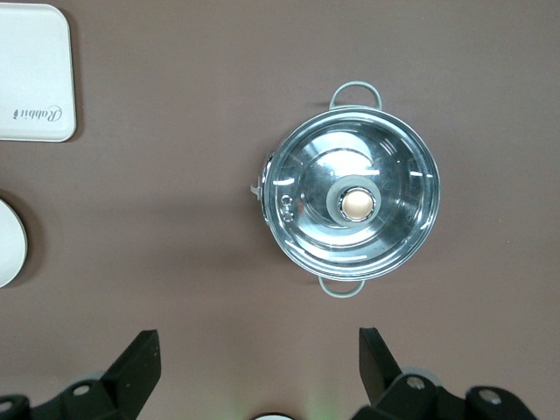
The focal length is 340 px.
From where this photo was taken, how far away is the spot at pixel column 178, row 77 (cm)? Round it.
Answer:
57 centimetres
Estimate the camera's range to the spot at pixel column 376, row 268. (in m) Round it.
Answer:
0.49 metres
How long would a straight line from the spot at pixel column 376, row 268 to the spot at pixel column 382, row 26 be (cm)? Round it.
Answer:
39 centimetres
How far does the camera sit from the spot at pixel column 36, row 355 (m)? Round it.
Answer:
0.67 metres
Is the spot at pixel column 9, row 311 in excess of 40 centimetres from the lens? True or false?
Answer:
true
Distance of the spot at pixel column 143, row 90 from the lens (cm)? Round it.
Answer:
58 centimetres
